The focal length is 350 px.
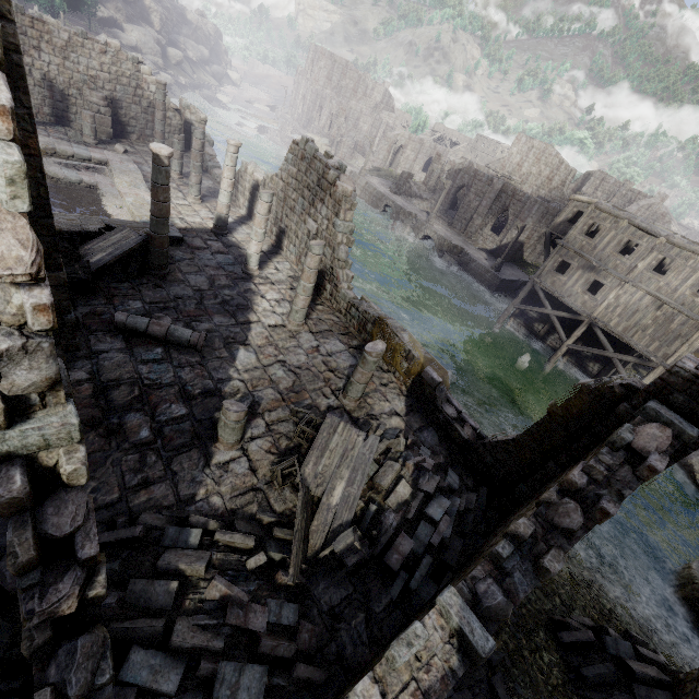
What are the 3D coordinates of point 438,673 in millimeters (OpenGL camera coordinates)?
(1112, -4046, -4367)

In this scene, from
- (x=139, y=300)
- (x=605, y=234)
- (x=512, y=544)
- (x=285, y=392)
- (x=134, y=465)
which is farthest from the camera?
(x=605, y=234)

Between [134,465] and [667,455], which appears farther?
[134,465]

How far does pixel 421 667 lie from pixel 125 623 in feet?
13.0

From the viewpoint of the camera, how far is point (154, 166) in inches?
399

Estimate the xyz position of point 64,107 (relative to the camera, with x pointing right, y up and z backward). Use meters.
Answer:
(-16.09, 13.68, -19.77)

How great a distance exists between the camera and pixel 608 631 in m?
9.24

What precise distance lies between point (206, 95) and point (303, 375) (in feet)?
277

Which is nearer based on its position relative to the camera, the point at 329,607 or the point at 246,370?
the point at 329,607

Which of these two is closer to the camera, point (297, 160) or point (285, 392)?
point (285, 392)

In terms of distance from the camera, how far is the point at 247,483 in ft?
24.8

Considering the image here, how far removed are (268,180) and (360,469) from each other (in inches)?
580

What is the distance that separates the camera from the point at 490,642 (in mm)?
4656

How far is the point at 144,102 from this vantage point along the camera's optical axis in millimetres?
21578

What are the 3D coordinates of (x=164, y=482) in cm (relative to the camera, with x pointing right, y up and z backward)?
(-368, -264, -695)

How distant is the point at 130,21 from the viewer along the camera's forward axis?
75625 mm

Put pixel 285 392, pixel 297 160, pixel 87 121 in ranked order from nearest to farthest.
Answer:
pixel 285 392
pixel 297 160
pixel 87 121

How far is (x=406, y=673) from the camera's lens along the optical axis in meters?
4.25

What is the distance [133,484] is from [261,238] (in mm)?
9668

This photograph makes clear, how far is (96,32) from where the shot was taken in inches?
2376

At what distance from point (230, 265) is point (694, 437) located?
47.4 feet

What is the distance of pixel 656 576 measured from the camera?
44.2ft

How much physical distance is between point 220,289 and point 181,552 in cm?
915
